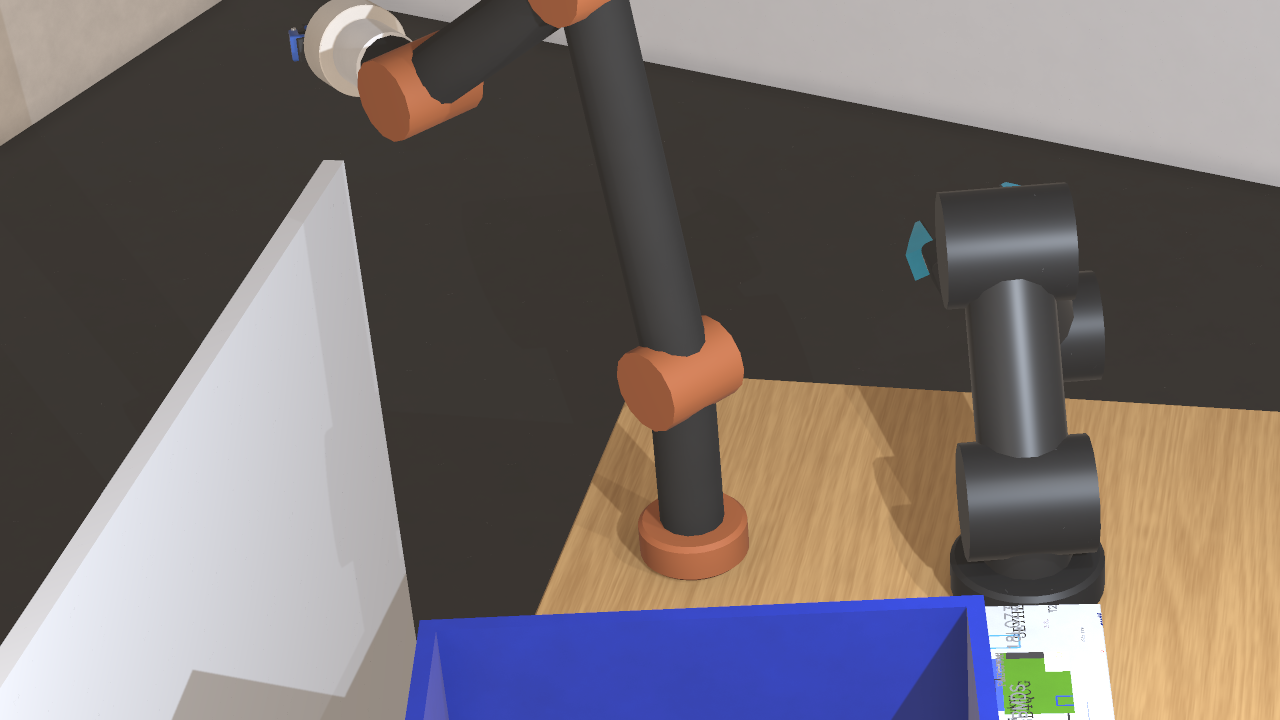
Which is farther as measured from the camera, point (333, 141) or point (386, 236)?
point (333, 141)

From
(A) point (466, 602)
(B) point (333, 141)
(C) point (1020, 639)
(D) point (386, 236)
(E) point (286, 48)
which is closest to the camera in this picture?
(C) point (1020, 639)

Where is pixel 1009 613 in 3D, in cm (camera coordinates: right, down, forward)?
(29.2, 20.0, 223.3)

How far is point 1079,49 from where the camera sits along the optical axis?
450.2 centimetres

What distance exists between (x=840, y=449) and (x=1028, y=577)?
11.54 inches

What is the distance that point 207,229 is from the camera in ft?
15.053

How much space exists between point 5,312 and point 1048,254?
2.518 m

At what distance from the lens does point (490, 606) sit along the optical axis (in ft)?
12.065

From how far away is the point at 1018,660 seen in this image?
2183 millimetres

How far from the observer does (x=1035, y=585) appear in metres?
2.296

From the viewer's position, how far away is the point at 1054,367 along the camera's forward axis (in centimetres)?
228.6

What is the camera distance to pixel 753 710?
203.5cm

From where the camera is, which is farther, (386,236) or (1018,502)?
(386,236)

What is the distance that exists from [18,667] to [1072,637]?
2.631ft

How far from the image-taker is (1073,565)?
91.11 inches

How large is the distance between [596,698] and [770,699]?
0.410 ft

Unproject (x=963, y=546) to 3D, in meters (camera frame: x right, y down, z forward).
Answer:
(0.266, 0.154, 2.328)

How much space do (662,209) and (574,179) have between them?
238.9cm

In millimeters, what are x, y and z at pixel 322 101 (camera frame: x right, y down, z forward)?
(-555, -452, 4945)

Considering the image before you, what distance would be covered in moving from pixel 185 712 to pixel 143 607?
0.453ft

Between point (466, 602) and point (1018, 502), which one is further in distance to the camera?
point (466, 602)

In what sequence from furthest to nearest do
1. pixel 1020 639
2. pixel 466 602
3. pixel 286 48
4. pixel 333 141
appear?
pixel 286 48
pixel 333 141
pixel 466 602
pixel 1020 639

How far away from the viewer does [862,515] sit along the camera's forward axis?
8.055 feet
